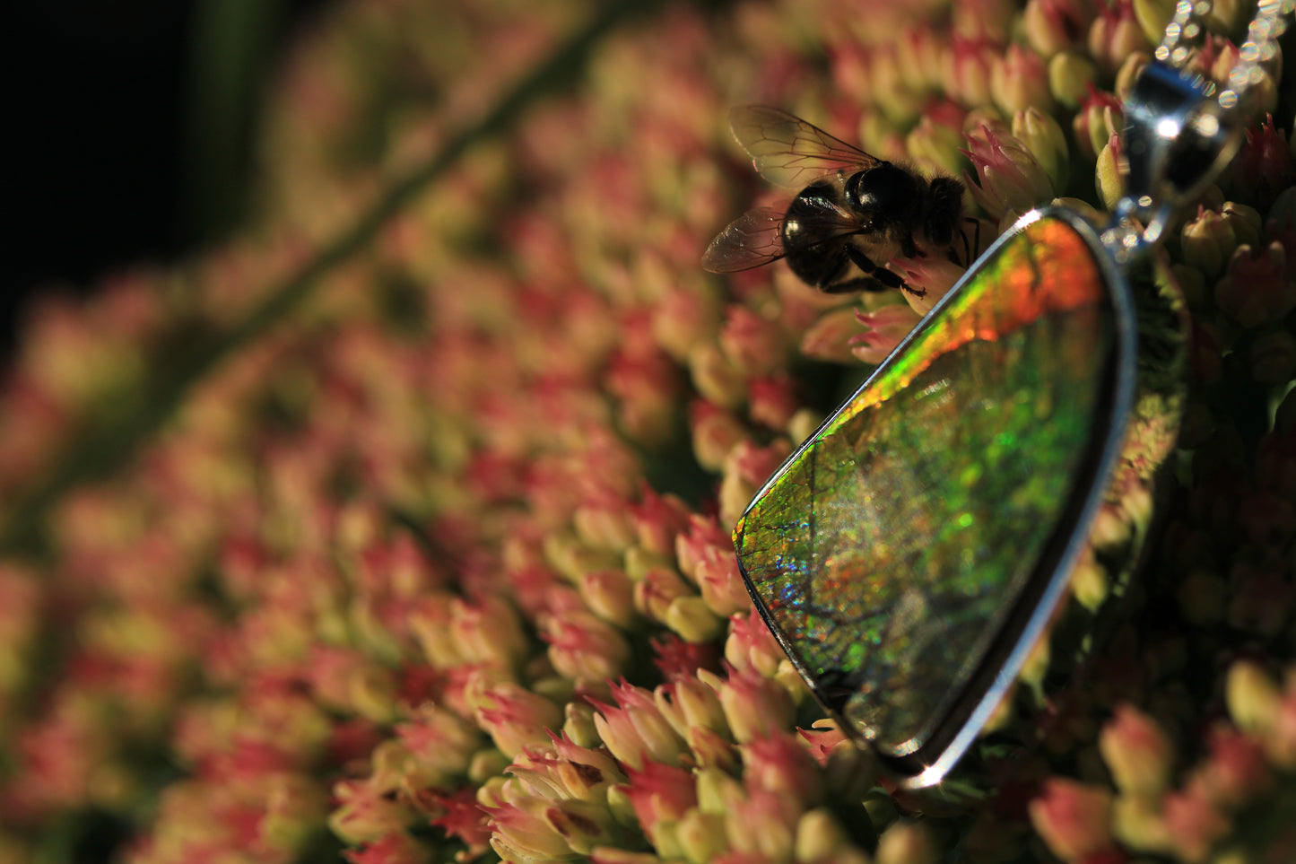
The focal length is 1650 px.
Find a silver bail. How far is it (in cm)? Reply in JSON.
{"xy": [1169, 152], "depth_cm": 8.4}
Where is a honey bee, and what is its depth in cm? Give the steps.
Position in the image: (832, 209)
Opposite edges: (734, 134), (964, 240)
Span in pixels = √((964 − 734)² + (240 − 134)²) = 253 px
Actual span ≈ 1.6 cm
Distance from the camera = focal length × actual span / span in pixels = 1650 × 1.6 / 253 = 10.4 cm
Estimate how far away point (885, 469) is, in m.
0.086
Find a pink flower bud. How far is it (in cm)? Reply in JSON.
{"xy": [637, 729], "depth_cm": 9.4}
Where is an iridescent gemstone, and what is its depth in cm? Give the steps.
Position in the image: (952, 496)
Opposite edges: (835, 710), (1088, 227)
Span in pixels = √((1088 − 835)² + (710 − 227)²) = 545 px
Actual span ≈ 2.7 cm
Distance from the camera = focal length × actual span / span in pixels = 1650 × 2.7 / 545 = 8.2 cm
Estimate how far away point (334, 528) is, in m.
0.133
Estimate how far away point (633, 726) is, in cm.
9.4
